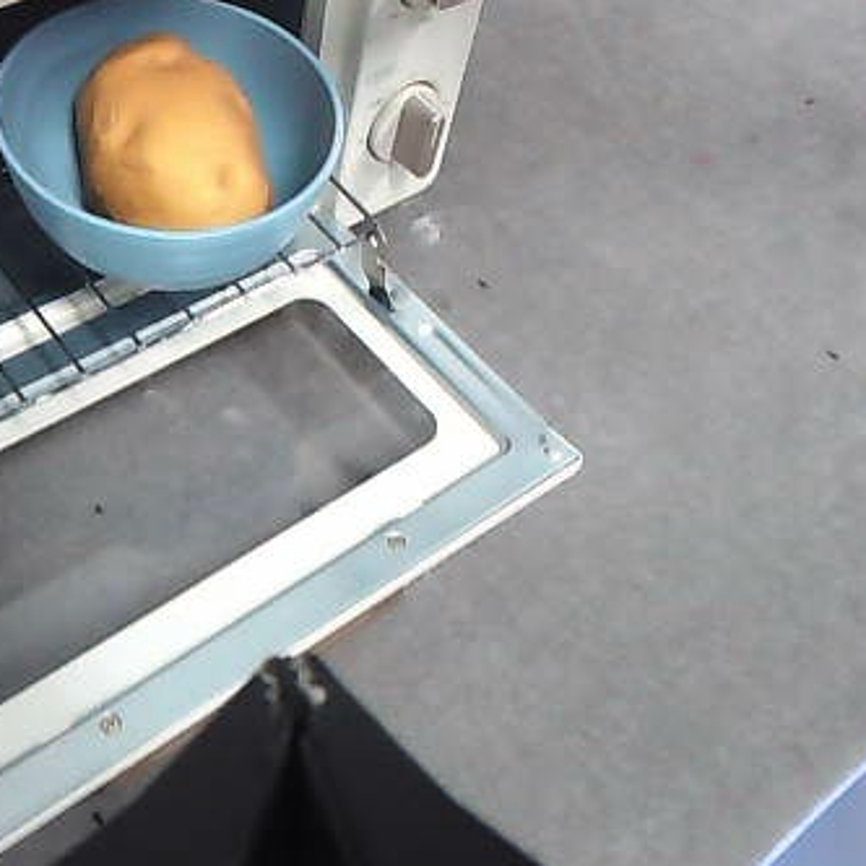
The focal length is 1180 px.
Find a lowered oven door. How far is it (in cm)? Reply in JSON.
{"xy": [120, 537], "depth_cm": 46.6}
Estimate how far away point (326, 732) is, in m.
0.11
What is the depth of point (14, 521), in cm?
46.5
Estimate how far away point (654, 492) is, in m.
0.50
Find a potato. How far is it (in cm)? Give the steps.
Pixel: (172, 128)
Edges: (82, 151), (253, 117)
Apparent size = sqrt((253 - 82)**2 + (151 - 117)**2) = 174 px
True size ~ 6.0 cm
Distance = focal length * true size / apparent size = 1180 * 6.0 / 174 = 40.7 cm
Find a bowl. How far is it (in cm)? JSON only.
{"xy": [27, 120], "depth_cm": 41.4}
